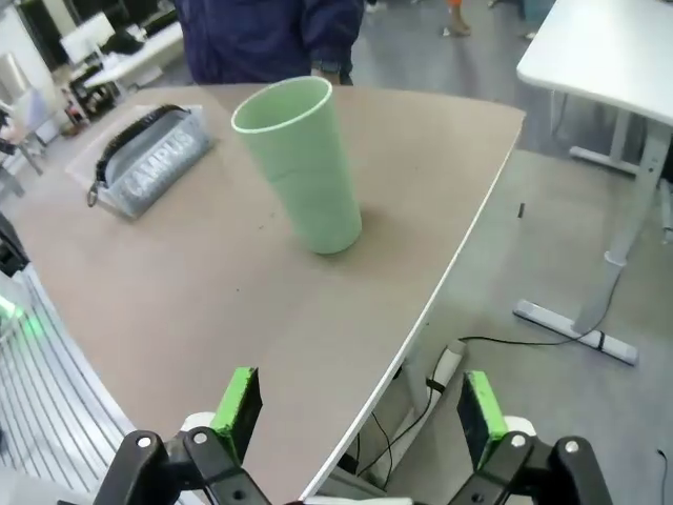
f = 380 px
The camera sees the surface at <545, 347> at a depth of 1.115 metres.
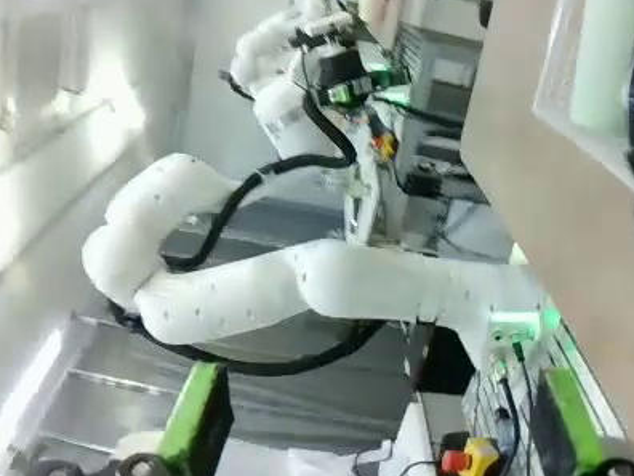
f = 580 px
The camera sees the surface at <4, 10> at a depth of 2.282 metres.
